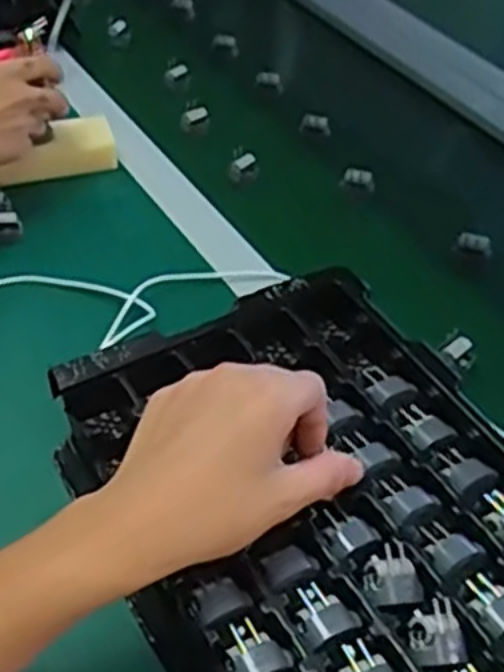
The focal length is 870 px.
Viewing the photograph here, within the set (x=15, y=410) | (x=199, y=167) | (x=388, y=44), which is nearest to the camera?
(x=15, y=410)

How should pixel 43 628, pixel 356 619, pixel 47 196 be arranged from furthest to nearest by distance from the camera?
pixel 47 196 → pixel 356 619 → pixel 43 628

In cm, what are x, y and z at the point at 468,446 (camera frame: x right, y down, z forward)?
(11.3, 5.8, 46.9)

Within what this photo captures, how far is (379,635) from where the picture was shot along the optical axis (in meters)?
0.39

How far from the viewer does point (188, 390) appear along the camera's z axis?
408 mm

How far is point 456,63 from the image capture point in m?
1.55

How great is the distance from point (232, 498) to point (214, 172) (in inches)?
18.27

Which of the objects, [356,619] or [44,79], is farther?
[44,79]

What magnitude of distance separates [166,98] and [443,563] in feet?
1.84

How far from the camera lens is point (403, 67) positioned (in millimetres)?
1620

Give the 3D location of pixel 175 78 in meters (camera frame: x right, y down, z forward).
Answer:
(-0.075, -0.250, 0.847)

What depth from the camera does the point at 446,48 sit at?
157.1 cm

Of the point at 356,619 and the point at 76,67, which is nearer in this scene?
the point at 356,619

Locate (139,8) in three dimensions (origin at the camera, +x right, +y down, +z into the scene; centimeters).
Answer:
(-11.8, -33.9, 90.6)

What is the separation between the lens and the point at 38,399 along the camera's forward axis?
2.093ft

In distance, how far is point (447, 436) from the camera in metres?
0.47

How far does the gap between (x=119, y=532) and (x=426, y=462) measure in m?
0.18

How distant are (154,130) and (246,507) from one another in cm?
54.6

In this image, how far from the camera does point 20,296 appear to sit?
0.63 meters

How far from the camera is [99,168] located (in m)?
0.74

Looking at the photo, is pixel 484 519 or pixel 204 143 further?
pixel 204 143

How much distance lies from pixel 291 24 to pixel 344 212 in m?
0.98

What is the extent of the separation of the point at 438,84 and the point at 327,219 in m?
0.91
